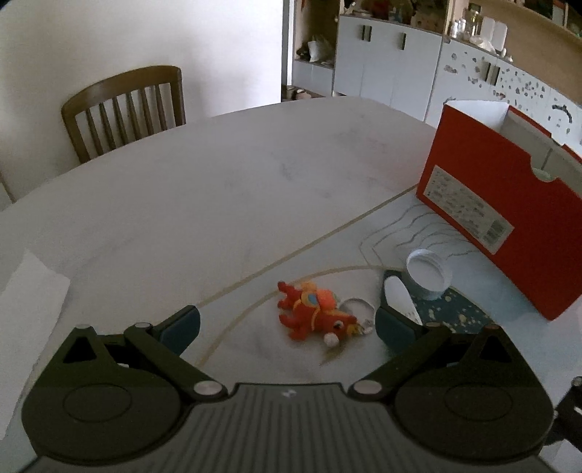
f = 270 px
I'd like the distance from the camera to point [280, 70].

111 cm.

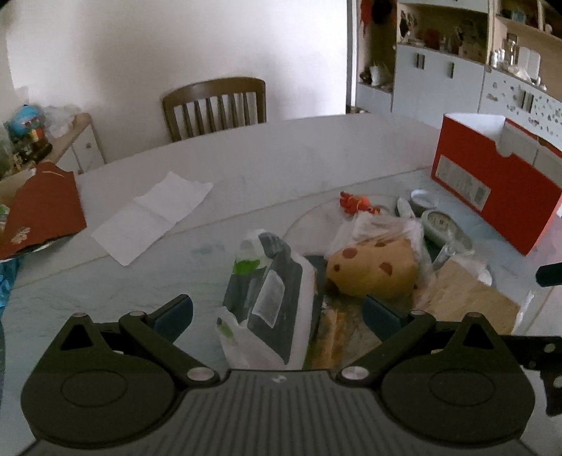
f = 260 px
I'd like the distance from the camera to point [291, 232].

29 cm.

